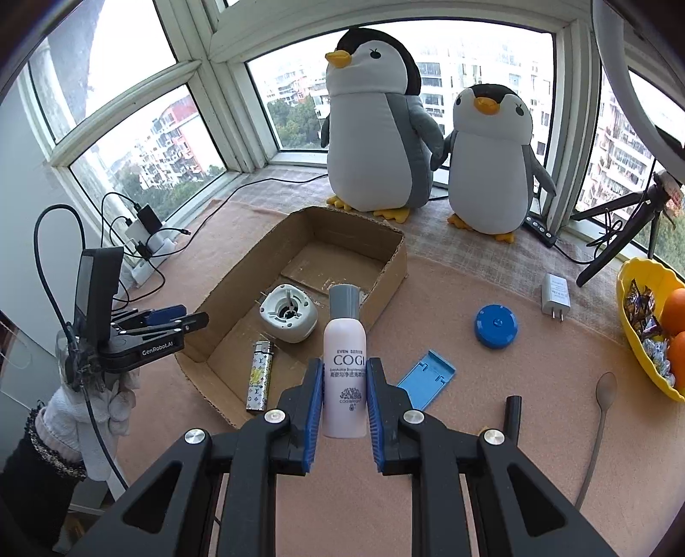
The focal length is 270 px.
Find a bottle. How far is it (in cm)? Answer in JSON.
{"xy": [345, 373], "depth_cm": 11.8}
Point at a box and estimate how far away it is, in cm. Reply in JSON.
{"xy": [385, 274], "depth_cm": 25.5}
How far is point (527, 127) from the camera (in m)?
0.20
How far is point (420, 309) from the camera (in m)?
0.29
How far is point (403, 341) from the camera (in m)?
0.27
